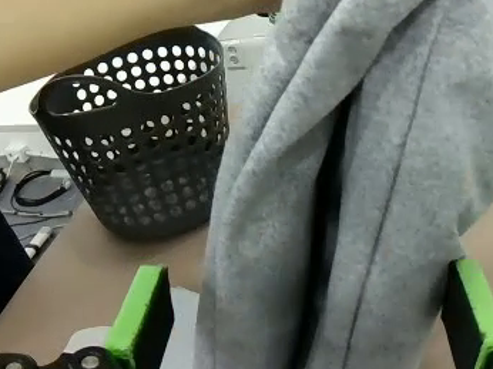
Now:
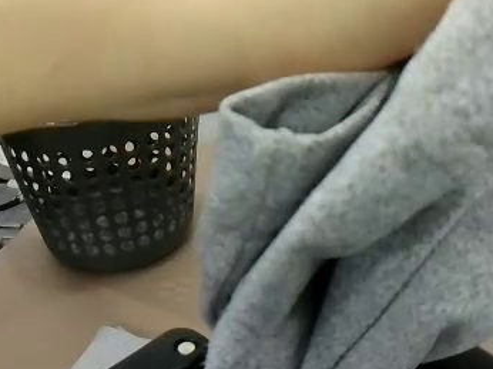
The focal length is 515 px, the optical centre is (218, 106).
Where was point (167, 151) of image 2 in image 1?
[200, 118]
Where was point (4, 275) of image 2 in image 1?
[68, 255]
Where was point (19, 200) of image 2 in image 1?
[64, 188]
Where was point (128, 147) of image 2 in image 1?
[164, 120]
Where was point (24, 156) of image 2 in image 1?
[68, 142]
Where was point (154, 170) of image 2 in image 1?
[191, 137]
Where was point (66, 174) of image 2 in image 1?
[109, 154]
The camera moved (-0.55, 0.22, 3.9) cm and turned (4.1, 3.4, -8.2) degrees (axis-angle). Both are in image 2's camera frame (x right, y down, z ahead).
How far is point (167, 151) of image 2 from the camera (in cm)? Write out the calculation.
Same point in image 1: (200, 118)
Lens distortion: small
Without the rotation = (200, 118) rotated by (-4.1, -3.4, 8.2) degrees = (165, 150)
Disparity in x = 165 - 167 = -2 px, too small to triangulate
Depth by eye ~ 53.4 cm
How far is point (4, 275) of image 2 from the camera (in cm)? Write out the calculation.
Same point in image 1: (68, 255)
Lens distortion: too large to triangulate
Depth by eye ~ 55.8 cm
